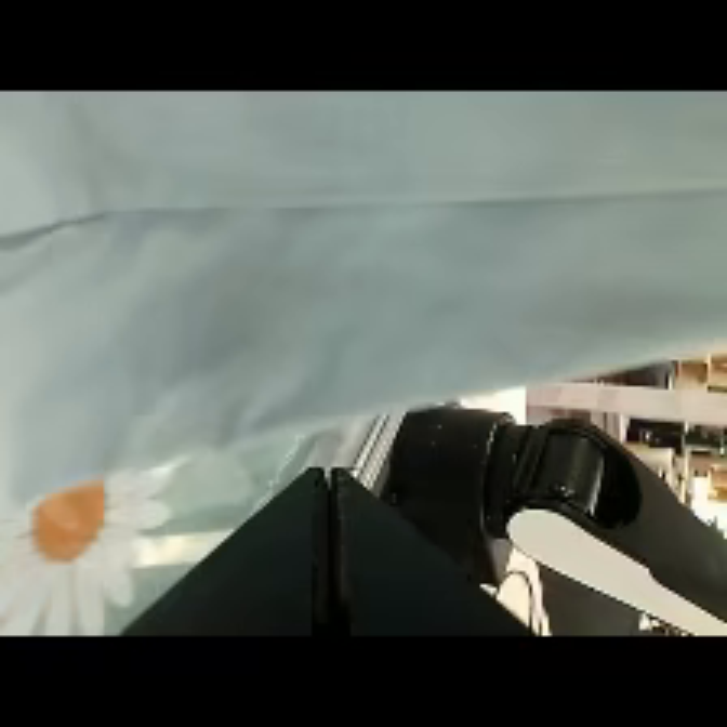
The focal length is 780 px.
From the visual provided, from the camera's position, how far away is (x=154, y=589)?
0.362 meters

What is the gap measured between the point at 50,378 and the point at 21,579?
0.077m

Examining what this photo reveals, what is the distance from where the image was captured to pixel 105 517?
331 millimetres

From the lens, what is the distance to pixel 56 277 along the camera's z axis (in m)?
0.296

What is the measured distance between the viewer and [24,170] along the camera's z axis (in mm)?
278

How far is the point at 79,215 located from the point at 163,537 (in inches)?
6.02

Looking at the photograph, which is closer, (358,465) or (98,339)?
(98,339)

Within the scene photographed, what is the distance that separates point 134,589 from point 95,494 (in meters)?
0.054

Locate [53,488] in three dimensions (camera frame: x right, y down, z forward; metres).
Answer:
(-0.111, 0.044, 0.305)

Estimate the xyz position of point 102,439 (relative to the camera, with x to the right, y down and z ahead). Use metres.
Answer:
(-0.099, 0.027, 0.325)

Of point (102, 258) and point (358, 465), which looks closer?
point (102, 258)

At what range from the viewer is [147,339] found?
34.5 cm

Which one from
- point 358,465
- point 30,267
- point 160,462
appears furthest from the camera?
point 358,465

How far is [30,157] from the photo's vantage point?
27.9 cm

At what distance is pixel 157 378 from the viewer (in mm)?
353

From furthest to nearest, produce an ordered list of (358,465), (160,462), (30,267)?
1. (358,465)
2. (160,462)
3. (30,267)

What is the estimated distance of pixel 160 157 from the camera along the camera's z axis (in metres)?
0.335

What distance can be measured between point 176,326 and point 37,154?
0.339 ft

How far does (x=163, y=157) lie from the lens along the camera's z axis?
0.335m

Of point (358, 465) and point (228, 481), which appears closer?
point (228, 481)

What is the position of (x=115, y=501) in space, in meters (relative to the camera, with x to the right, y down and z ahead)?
(-0.096, 0.054, 0.336)

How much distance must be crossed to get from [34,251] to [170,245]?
75mm

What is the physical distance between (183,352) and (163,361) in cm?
1.4
